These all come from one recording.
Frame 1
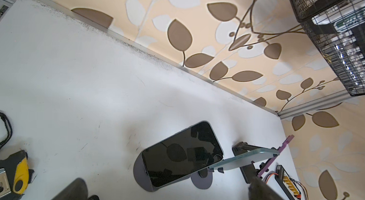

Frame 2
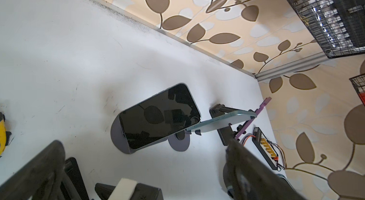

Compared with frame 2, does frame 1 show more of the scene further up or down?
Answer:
up
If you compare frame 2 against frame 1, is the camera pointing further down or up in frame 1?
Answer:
up
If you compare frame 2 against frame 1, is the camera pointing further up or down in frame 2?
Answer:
down
